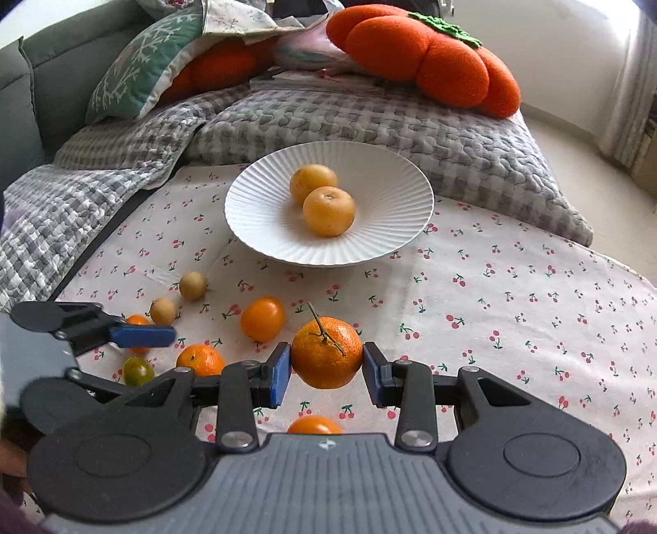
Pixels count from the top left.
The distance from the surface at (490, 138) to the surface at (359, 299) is 11.4 in.
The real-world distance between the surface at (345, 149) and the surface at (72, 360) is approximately 14.0 in.
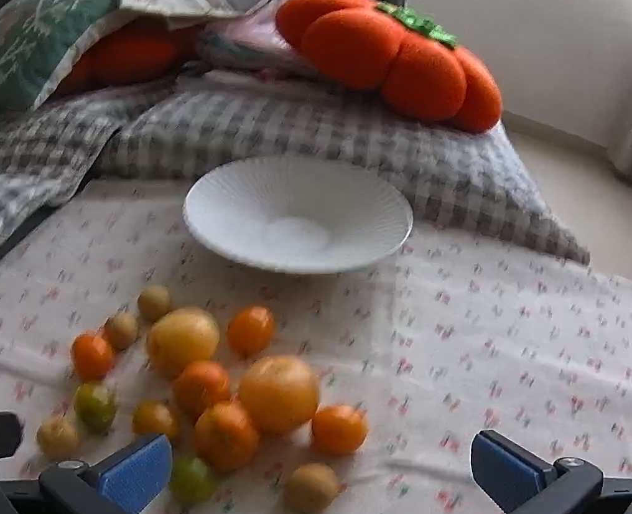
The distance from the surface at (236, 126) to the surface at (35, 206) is 9.8 in.
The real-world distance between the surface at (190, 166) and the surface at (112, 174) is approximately 4.2 in.
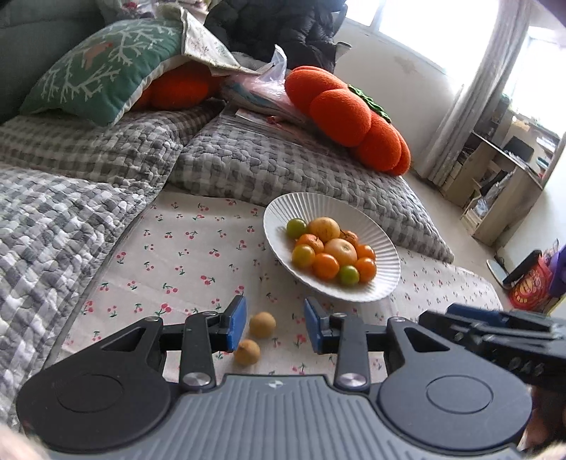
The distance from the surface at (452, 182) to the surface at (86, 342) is 102.9 in.
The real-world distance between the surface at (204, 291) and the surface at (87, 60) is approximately 18.5 in.
